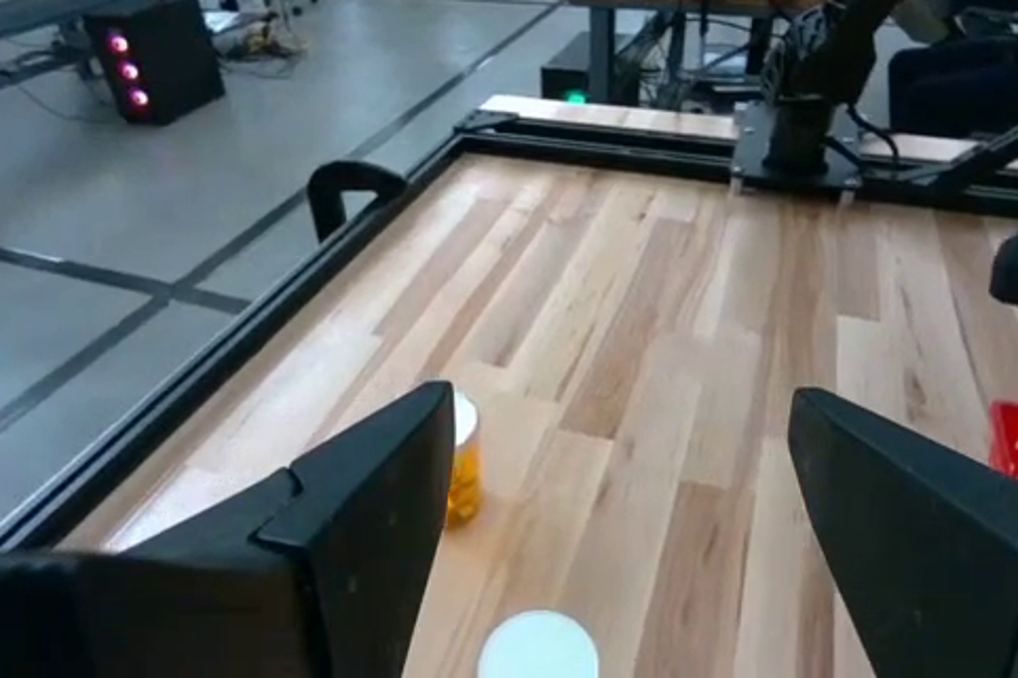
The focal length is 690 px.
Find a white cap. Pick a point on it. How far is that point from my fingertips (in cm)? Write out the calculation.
Where the fingertips would meet: pixel (634, 423), depth ≈ 11.0 cm
White cap: pixel (539, 645), depth ≈ 25.7 cm
Forward = object depth - fingertip depth = 25.7 - 11.0 = 14.7 cm
Right of the fingertips ≈ -2.2 cm
Down from the fingertips ≈ 11.0 cm
Total distance = sqrt(forward^2 + right^2 + down^2) = sqrt(14.7^2 + (-2.2)^2 + 11.0^2) = 18.5 cm
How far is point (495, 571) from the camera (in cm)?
35.5
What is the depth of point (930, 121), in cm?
193.8
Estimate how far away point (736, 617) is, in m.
0.332
